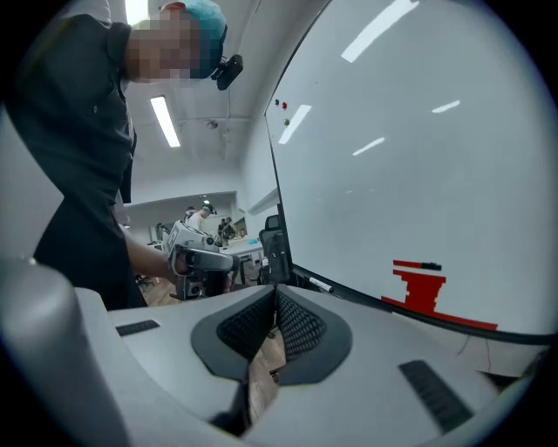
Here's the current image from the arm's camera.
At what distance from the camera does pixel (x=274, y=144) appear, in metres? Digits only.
0.639
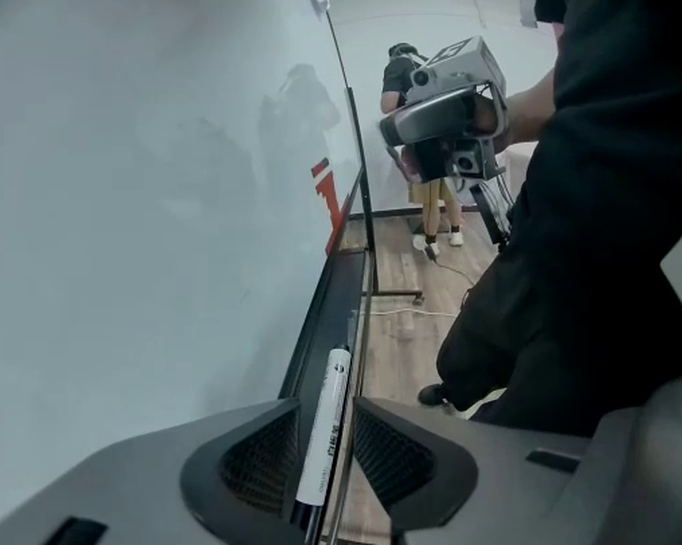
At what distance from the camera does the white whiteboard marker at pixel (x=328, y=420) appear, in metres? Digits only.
0.111
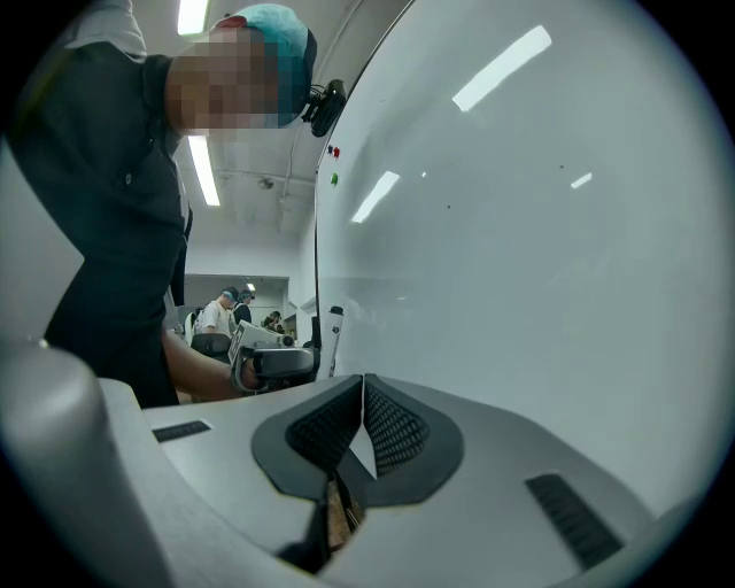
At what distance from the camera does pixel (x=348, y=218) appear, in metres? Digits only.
0.318
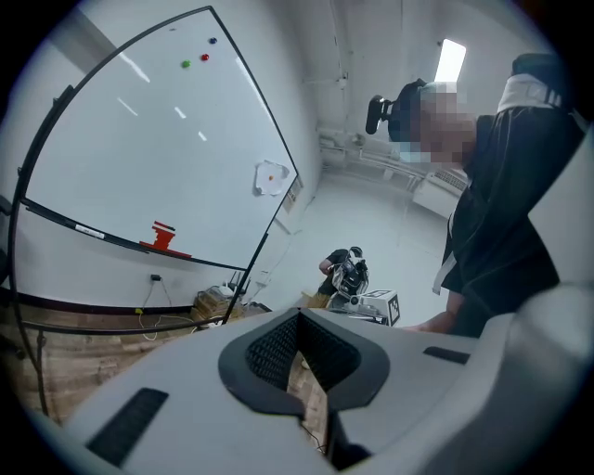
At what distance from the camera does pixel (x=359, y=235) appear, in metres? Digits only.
2.266
